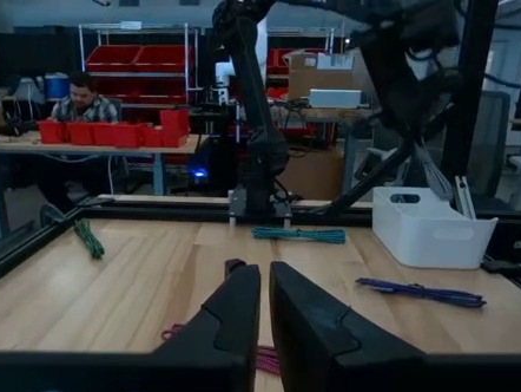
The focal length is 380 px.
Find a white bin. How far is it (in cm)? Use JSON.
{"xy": [433, 237], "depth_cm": 54.2}
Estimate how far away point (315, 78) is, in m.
2.460
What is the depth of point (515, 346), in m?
0.407
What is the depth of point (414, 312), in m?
0.467
